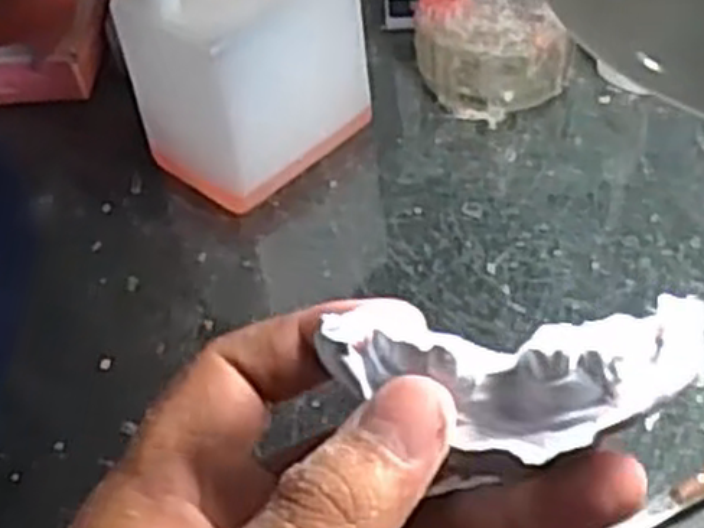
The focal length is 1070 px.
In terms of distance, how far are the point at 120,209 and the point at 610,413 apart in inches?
12.68

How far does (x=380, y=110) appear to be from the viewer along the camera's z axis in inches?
20.82

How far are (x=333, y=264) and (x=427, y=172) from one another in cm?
6.9

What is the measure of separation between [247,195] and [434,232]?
0.085m

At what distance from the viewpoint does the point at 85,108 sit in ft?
1.813

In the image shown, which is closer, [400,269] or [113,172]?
[400,269]

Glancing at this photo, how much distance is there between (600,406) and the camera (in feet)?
0.744

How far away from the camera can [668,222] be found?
0.458 metres

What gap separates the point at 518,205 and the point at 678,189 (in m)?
0.071

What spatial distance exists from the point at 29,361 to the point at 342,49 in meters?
0.188

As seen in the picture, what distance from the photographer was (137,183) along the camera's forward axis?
0.510 meters

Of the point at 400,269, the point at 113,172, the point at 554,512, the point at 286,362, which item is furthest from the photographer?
the point at 113,172

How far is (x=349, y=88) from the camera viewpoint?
1.610ft

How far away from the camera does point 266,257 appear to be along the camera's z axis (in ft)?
1.540

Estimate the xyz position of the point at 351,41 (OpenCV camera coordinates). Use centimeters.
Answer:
(0.0, -9.9, 47.5)

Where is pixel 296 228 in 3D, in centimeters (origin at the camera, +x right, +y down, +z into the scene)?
(-2.5, -1.6, 48.0)

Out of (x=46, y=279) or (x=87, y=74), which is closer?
(x=46, y=279)

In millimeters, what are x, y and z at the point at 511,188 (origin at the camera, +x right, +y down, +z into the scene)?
(72, -34, 482)

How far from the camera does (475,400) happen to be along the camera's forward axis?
232 mm

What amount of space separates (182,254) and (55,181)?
0.283 feet

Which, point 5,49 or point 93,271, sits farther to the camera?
point 5,49

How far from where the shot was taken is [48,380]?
433 mm

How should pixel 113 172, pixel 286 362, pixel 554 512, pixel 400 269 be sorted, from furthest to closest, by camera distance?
pixel 113 172
pixel 400 269
pixel 286 362
pixel 554 512
